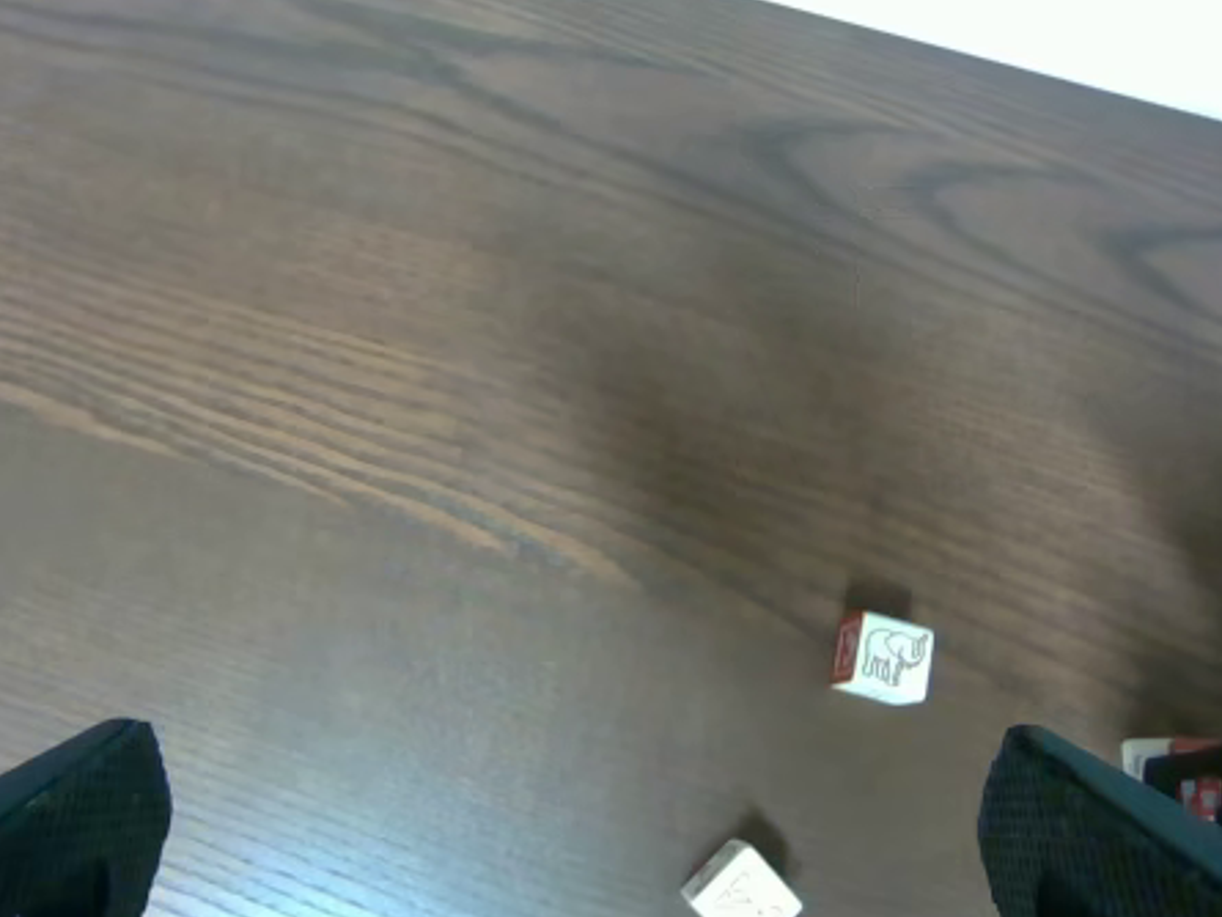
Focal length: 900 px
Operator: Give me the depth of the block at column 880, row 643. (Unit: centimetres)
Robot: I'd say 36.5 centimetres.
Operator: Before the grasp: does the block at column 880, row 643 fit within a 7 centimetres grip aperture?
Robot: yes
